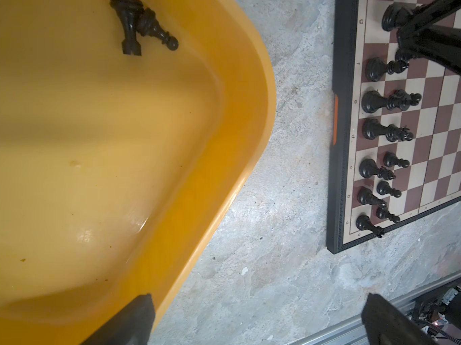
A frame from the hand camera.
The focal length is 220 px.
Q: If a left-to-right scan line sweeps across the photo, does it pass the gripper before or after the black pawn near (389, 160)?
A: Before
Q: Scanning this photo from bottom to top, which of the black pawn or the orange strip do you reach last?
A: The orange strip
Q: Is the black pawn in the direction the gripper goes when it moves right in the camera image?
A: Yes
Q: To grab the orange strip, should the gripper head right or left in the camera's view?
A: Right
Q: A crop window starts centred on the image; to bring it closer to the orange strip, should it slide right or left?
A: Right
